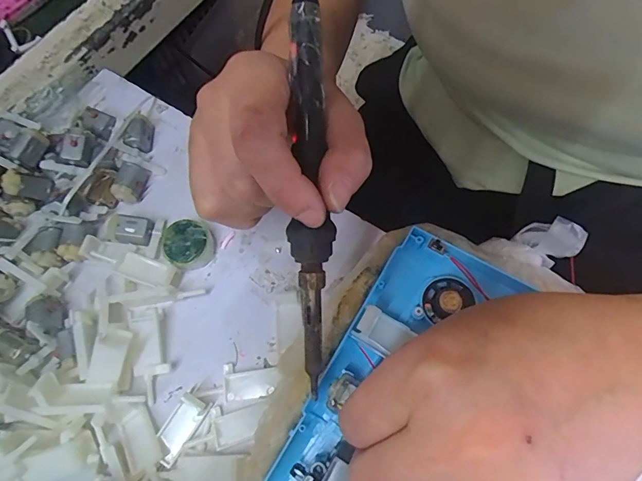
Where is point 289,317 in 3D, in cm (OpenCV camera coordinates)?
(-2.0, 5.0, 26.6)

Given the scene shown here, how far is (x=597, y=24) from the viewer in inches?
6.90

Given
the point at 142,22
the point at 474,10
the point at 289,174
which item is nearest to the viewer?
the point at 289,174

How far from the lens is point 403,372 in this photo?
0.14 m

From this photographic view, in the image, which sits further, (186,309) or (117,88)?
(117,88)

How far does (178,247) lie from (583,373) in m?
0.23

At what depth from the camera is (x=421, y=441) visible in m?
0.13

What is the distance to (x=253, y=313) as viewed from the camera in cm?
27.3

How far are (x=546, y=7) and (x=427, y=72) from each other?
19.6cm

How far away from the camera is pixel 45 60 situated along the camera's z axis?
1.134 ft

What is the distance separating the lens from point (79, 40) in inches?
13.85

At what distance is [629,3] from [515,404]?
0.535ft

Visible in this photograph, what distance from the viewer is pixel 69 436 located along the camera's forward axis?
0.23 m

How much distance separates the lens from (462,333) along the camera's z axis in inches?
5.52

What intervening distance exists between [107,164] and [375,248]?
209 millimetres

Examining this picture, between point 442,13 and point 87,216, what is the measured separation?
27.0 centimetres

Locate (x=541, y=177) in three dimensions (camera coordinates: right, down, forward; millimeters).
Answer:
(174, -50, 323)

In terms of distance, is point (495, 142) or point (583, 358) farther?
point (495, 142)

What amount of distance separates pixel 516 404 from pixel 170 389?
209 mm

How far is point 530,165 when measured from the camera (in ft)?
1.06

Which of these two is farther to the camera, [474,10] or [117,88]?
[117,88]

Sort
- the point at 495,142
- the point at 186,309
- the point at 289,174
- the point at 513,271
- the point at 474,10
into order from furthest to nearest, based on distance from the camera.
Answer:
the point at 495,142 → the point at 186,309 → the point at 513,271 → the point at 474,10 → the point at 289,174

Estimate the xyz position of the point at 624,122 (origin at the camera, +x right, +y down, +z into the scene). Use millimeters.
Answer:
(159, -62, 214)
